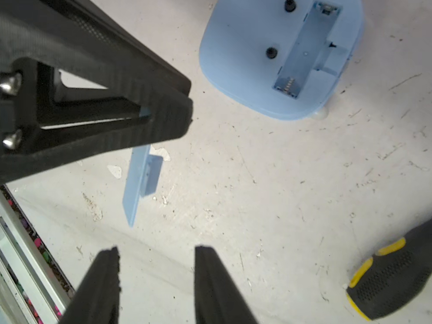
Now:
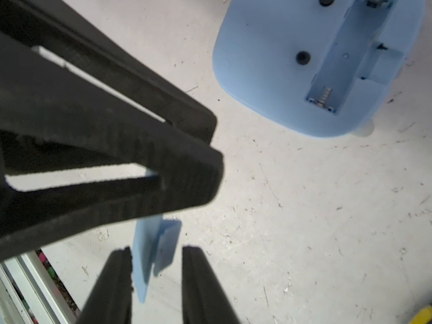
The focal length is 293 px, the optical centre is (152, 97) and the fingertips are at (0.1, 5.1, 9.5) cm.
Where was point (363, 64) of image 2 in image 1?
[318, 59]
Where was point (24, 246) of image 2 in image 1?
[51, 161]
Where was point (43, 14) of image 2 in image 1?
[71, 0]
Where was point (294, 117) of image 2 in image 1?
[265, 102]
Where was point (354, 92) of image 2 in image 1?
[311, 81]
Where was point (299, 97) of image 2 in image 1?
[268, 85]
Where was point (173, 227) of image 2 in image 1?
[157, 161]
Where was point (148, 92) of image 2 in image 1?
[141, 59]
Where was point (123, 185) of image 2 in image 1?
[122, 122]
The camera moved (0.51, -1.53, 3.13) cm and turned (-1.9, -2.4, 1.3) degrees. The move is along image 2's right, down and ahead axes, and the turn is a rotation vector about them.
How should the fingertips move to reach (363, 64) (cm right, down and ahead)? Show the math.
Same point in image 1: (318, 59)
Lens distortion: small
With the camera's turn undone = (318, 59) rotated by (1.9, 2.4, -1.3) degrees = (334, 44)
Disparity in x = 334 − 363 = -29 px
Pixels from centre = 334 − 152 = 182 px
Depth = (focal length × move right − pixels from centre × move ahead) / disparity = (293 × 0.51 − 182 × 3.13) / (-29) = (149.43 − 569.66) / (-29) = -420.23 / (-29) = 14.5 cm
Right of the camera = (x − centre x) × depth / focal length = (363 − 152) × 14.5 / 293 = 10.4 cm
Down from the camera = (y − centre y) × depth / focal length = (64 − 97) × 14.5 / 293 = -1.6 cm
Offset = (right, down, depth) − fingertips = (10.4, -1.6, 14.5) − (0.1, 5.1, 9.5) = (10.3, -6.7, 5.0) cm
Between the fingers? no
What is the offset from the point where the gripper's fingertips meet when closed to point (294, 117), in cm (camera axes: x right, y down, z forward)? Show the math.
Same point in image 1: (265, 102)
Lens distortion: small
With the camera's turn undone = (265, 102) rotated by (1.9, 2.4, -1.3) degrees = (279, 90)
Disparity in y = 90 − 117 = -27 px
Pixels from centre = 90 − 97 = -7 px
Depth = (focal length × move down − pixels from centre × move ahead) / disparity = (293 × (-1.53) − (-7) × 3.13) / (-27) = (-448.29 − (-21.91)) / (-27) = -426.38 / (-27) = 15.8 cm
Right of the camera = (x − centre x) × depth / focal length = (294 − 152) × 15.8 / 293 = 7.7 cm
Down from the camera = (y − centre y) × depth / focal length = (117 − 97) × 15.8 / 293 = 1.1 cm
Offset = (right, down, depth) − fingertips = (7.7, 1.1, 15.8) − (0.1, 5.1, 9.5) = (7.6, -4.0, 6.3) cm
Between the fingers? no
